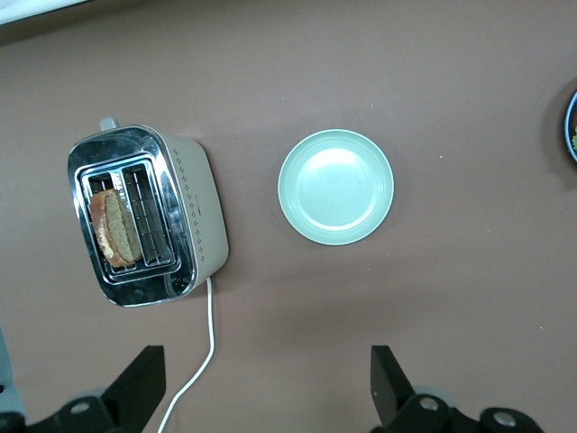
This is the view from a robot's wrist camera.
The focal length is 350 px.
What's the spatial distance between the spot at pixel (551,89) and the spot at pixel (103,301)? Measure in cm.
approximately 90.1 cm

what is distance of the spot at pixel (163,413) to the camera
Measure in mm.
approximately 713 mm

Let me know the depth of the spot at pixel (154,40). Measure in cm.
approximately 62.8 cm

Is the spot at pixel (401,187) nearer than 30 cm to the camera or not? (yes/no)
no

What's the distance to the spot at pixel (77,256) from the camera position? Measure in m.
approximately 0.693 m

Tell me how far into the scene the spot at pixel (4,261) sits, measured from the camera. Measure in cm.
approximately 71.1 cm

